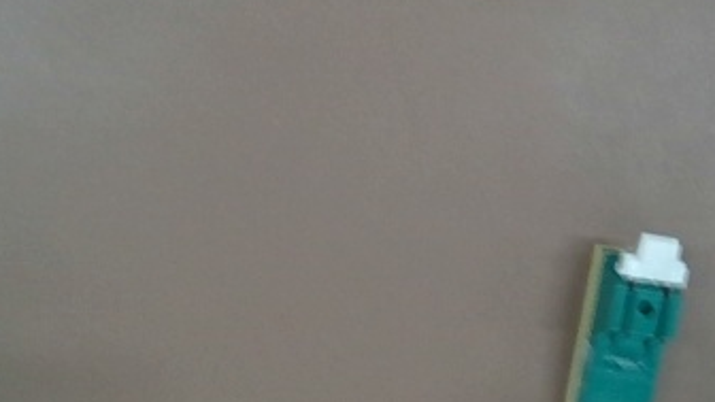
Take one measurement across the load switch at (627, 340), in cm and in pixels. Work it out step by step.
Actual size ≈ 5.5 cm
Edge pixels: (574, 330), (664, 348)
Size in pixels = √((664 − 574)² + (348 − 330)²) = 92 px
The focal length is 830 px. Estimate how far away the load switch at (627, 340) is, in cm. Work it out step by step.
Depth = focal length × actual size / size in pixels = 830 × 5.5 / 92 = 49.6 cm
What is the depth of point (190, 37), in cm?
51.7
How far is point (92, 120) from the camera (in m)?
0.516
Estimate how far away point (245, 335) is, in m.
0.526
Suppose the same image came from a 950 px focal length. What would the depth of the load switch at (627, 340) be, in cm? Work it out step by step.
Depth = focal length × actual size / size in pixels = 950 × 5.5 / 92 = 56.8 cm
